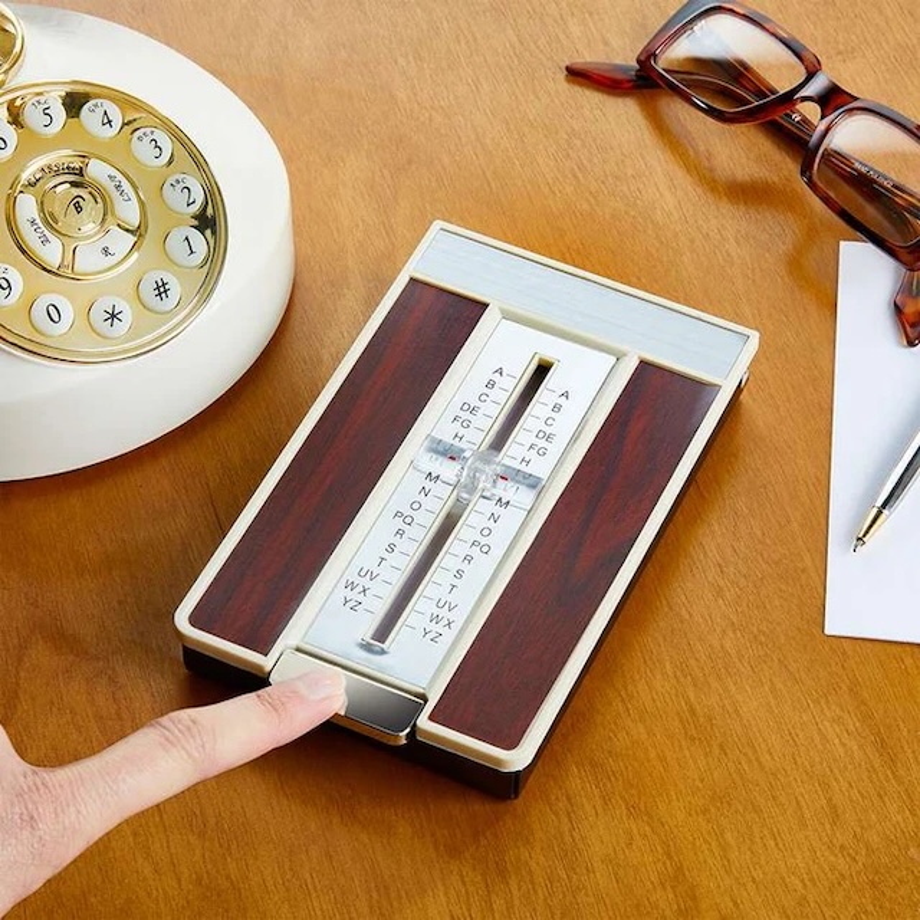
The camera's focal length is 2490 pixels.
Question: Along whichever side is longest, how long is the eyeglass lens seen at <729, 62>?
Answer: That's around 5 centimeters.

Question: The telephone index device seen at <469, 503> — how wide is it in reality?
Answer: Just about 11 centimeters.

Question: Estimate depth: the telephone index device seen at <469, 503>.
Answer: It's about 74 centimeters away.

